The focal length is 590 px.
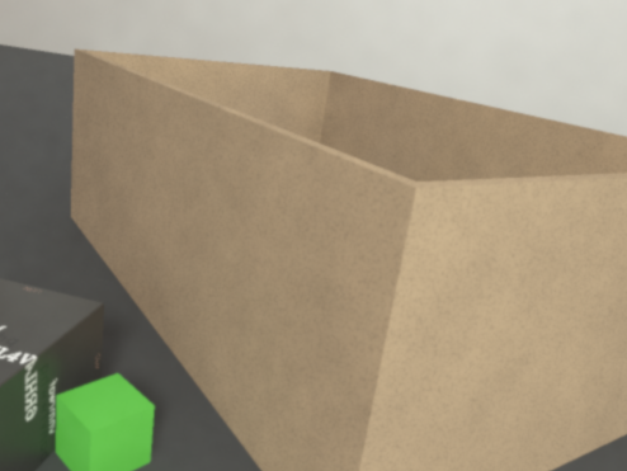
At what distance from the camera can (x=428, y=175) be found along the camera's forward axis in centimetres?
78.3

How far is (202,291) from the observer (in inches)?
17.85

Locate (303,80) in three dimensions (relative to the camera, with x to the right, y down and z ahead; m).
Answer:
(-0.015, -0.239, 0.908)

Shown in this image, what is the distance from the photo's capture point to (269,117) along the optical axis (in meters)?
0.896

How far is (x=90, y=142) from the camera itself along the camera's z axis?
67.9 cm

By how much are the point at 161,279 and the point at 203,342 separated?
91mm

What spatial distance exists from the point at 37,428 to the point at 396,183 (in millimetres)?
262

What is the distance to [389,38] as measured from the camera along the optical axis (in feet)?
8.519

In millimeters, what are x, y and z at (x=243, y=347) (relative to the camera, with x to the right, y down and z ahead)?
(-48, 76, 406)

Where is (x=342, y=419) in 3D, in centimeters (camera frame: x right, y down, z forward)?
(1.5, 9.7, 32.1)

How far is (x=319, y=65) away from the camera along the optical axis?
2.688 metres

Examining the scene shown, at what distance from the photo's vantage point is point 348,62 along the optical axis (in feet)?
8.728

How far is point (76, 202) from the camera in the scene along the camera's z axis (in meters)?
0.751

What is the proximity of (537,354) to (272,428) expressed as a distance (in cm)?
17.1

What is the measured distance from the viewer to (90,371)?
0.410m

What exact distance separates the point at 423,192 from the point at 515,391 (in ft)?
0.579
